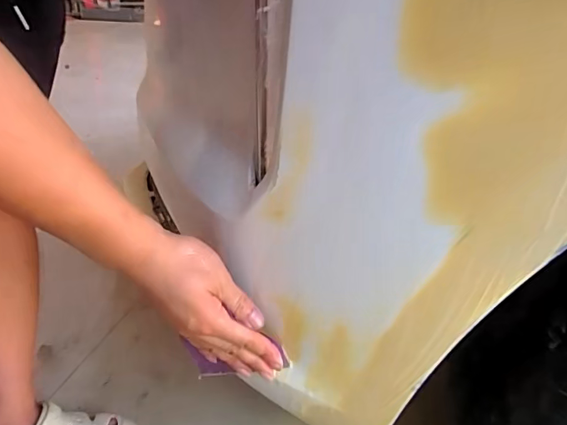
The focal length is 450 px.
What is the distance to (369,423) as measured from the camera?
0.397 m

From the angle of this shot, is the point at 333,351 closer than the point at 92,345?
Yes

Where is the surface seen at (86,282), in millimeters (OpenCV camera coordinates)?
(-452, 162, 967)

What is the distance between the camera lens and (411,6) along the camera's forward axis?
26.5 centimetres

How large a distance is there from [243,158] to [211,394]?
53.5 cm

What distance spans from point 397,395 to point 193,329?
180mm

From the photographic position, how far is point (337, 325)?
36.9 cm

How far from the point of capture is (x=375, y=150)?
301 millimetres

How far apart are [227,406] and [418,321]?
529 mm

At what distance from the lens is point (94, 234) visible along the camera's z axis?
0.327 meters

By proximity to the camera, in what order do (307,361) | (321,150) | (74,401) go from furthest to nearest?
(74,401), (307,361), (321,150)

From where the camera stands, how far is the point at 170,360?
821 millimetres

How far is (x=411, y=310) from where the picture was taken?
32.5cm

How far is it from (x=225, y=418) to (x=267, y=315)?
0.407 metres

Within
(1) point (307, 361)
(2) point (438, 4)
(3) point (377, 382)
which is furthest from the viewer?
(1) point (307, 361)

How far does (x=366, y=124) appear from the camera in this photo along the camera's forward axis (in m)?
0.300

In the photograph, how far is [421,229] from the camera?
0.298 metres

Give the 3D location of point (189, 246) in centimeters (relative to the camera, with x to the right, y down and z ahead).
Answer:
(-8.3, 3.1, 37.8)

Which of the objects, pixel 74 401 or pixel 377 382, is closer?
pixel 377 382

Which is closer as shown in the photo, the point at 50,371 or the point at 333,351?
the point at 333,351

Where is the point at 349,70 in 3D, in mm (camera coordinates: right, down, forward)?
(40, -88, 297)

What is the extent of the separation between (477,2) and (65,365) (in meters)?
0.822

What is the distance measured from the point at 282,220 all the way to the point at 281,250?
2.7 centimetres
